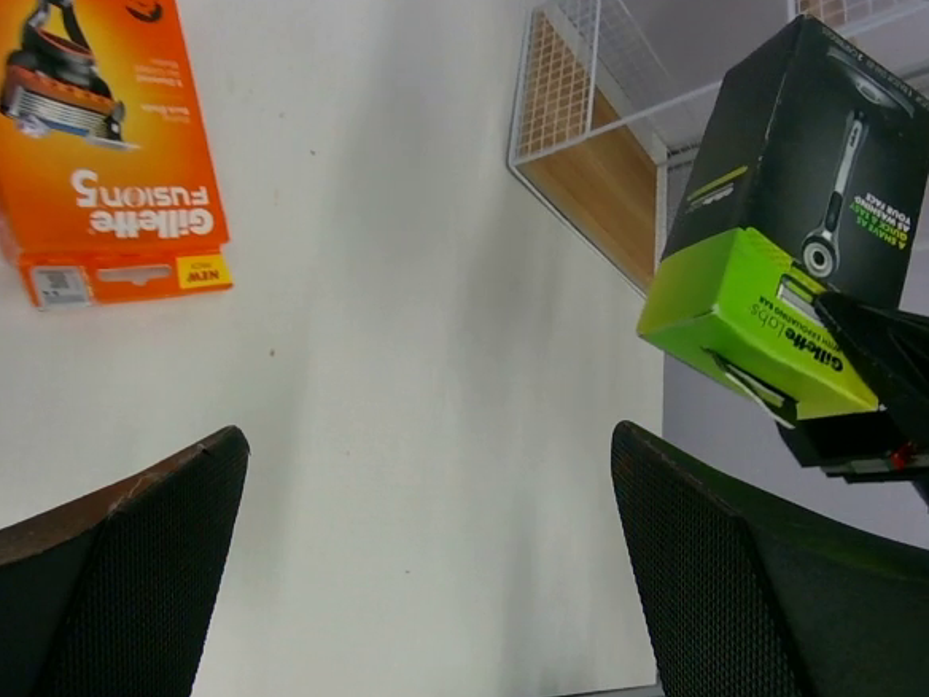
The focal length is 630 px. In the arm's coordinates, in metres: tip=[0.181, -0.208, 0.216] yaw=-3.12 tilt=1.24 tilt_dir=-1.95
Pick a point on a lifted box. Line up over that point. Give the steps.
Lifted box: pixel (794, 215)
Where the gripper would land: (86, 453)
Gap right in the image ≈ 0.201 m
Gap up in the image ≈ 0.107 m
Image right, in the arm's axes = (cos(yaw), sin(yaw)) = (cos(-3.12), sin(-3.12)) = (-1.000, -0.022)
Image up, in the arm's axes = (-sin(yaw), cos(yaw)) = (0.022, -1.000)
Move = gap right × image right + gap up × image up = 0.201 × (-1.000, -0.022) + 0.107 × (0.022, -1.000) = (-0.199, -0.111) m
Goal = tip + move = (0.181, -0.208) + (-0.199, -0.111) = (-0.018, -0.319) m
Distance to move = √((-0.199)² + (-0.111)²) = 0.228 m
Lined up before moving (within 0.02 m)? 0.228 ≥ 0.02, so no
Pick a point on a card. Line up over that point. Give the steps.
Card: pixel (88, 136)
Where the gripper would land: (86, 453)
Gap right in the image ≈ -0.020 m
Gap up in the image ≈ 0.141 m
Image right, in the arm's axes = (cos(yaw), sin(yaw)) = (cos(-3.12), sin(-3.12)) = (-1.000, -0.022)
Image up, in the arm's axes = (-sin(yaw), cos(yaw)) = (0.022, -1.000)
Move = gap right × image right + gap up × image up = -0.020 × (-1.000, -0.022) + 0.141 × (0.022, -1.000) = (0.023, -0.141) m
Goal = tip + move = (0.181, -0.208) + (0.023, -0.141) = (0.204, -0.349) m
Distance to move = √(0.023² + (-0.141)²) = 0.143 m
Lined up before moving (within 0.02 m)? 0.143 ≥ 0.02, so no
